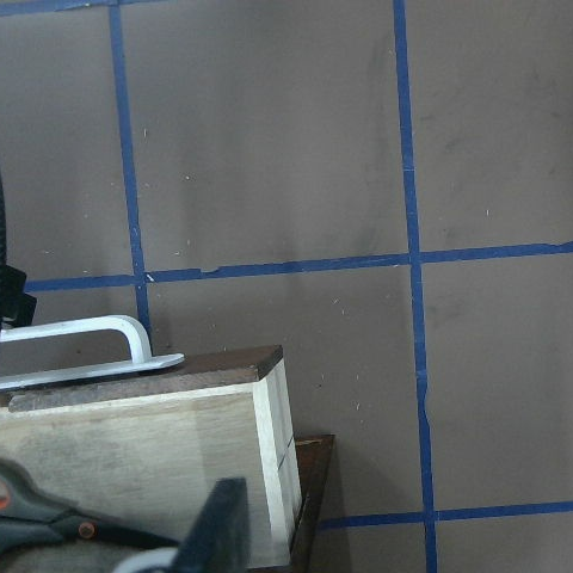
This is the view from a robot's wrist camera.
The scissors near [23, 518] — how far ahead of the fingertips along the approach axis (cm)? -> Approx. 14.9 centimetres
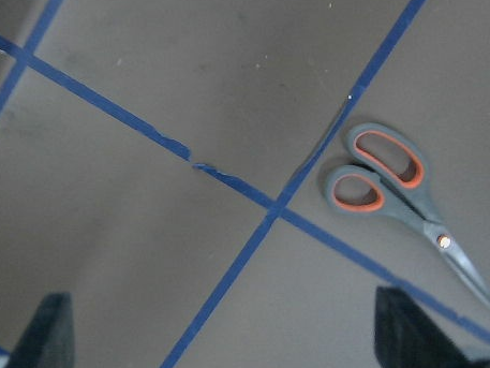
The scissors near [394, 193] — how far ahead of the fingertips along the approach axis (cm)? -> Approx. 24.3 centimetres
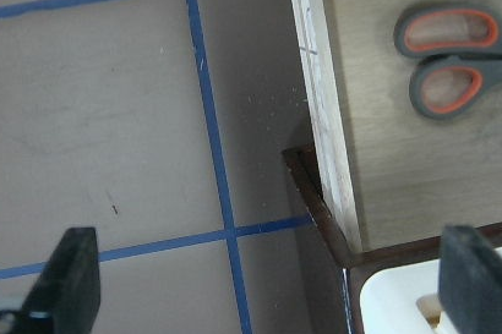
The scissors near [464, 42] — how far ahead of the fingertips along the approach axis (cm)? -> Approx. 24.0 centimetres
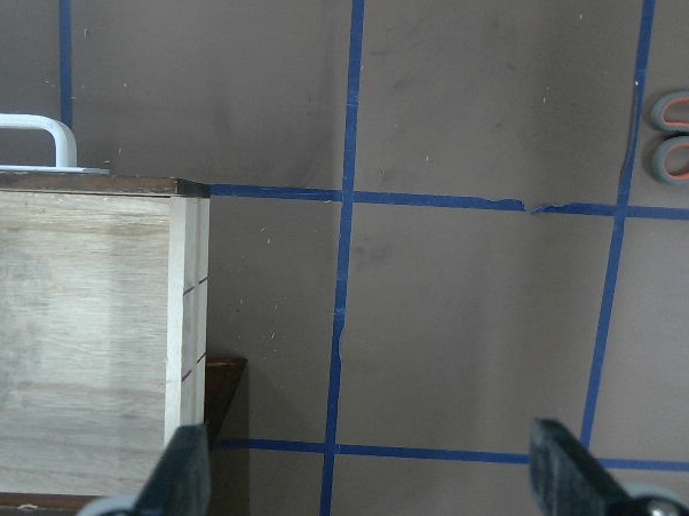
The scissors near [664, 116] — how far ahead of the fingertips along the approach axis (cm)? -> Approx. 30.4 centimetres
